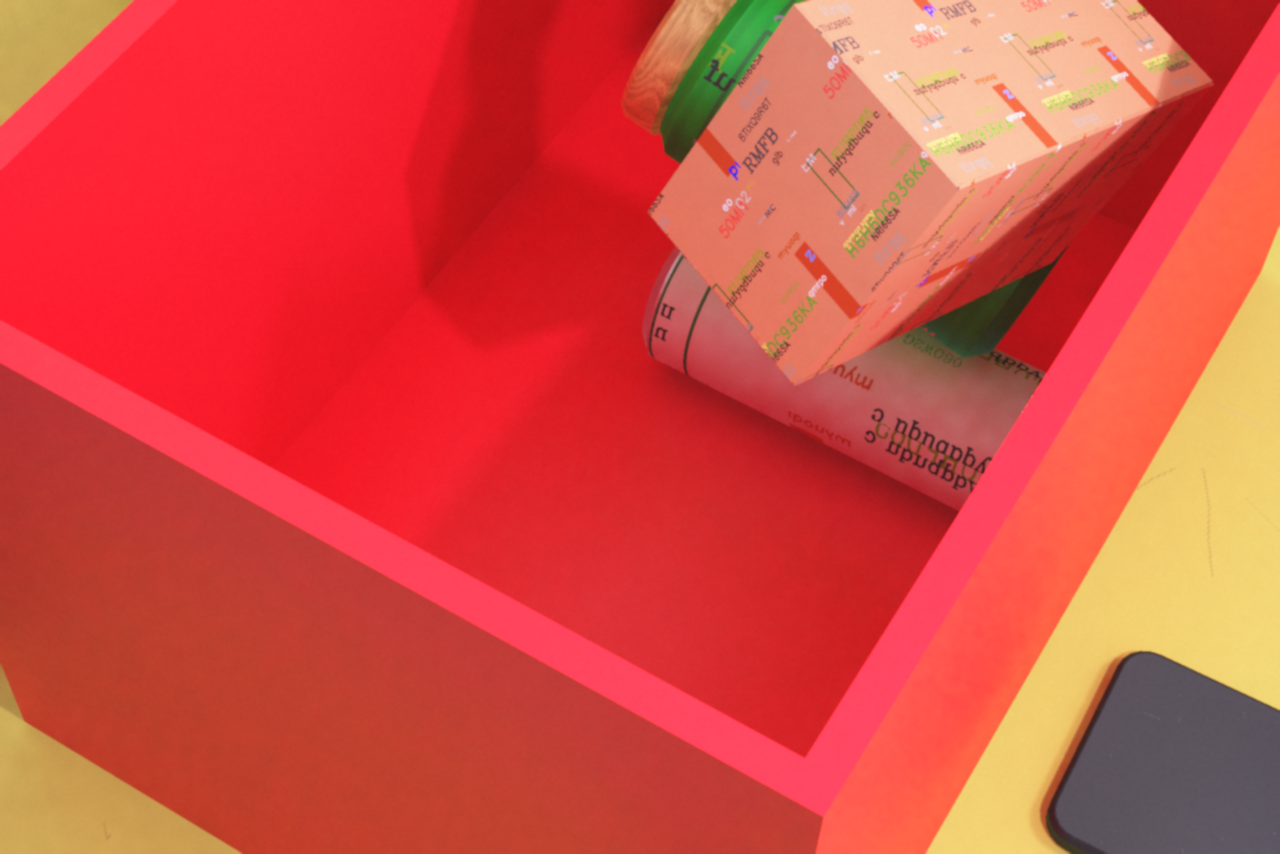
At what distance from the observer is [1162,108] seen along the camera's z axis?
0.60 meters

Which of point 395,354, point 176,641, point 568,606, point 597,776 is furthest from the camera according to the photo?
point 395,354

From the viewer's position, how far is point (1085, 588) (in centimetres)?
74.5

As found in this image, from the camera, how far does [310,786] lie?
0.61 metres

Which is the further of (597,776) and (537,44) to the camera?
(537,44)

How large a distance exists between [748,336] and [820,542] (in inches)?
2.85

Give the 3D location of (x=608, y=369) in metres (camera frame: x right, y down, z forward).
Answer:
(-0.011, -0.020, 0.788)

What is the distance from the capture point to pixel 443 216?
792mm

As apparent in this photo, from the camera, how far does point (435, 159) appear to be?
0.76 m

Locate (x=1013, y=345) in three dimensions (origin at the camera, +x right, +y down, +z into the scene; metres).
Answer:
(0.132, -0.029, 0.799)

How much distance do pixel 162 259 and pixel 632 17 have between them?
0.941 feet

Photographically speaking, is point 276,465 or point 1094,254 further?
point 1094,254

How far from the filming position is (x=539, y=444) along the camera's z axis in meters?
0.77

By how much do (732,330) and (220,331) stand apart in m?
0.17

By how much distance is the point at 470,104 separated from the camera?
769mm

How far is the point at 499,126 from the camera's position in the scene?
0.80 m

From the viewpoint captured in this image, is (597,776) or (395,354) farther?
(395,354)

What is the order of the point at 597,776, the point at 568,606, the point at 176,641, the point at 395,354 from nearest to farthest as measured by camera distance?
the point at 597,776 → the point at 176,641 → the point at 568,606 → the point at 395,354

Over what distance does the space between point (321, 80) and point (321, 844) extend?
22.2 centimetres

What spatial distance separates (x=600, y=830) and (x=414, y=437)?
27.2cm

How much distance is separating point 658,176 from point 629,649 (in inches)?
7.94

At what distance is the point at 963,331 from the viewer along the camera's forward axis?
27.49 inches

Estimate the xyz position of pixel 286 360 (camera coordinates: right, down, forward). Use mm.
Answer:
(-114, -22, 733)
